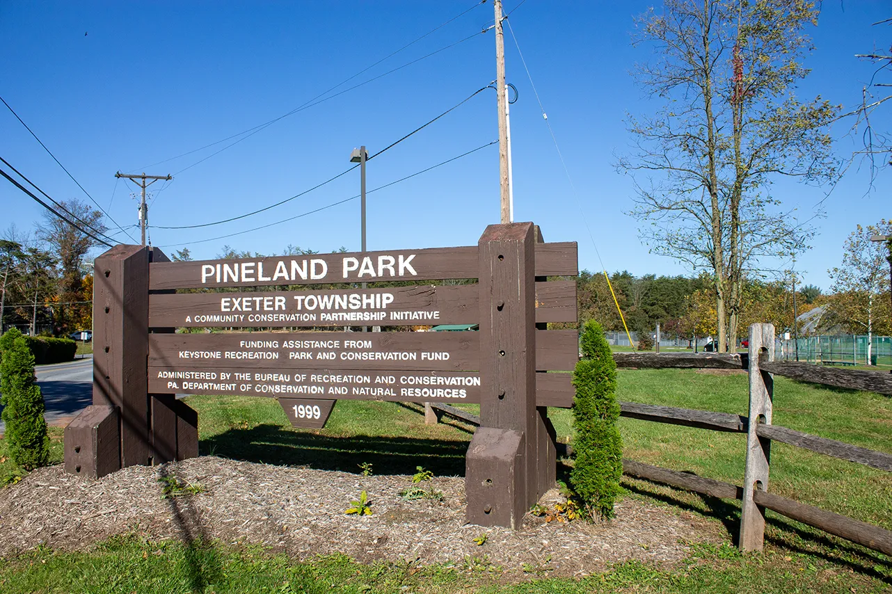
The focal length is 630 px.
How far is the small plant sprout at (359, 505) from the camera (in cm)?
513.7
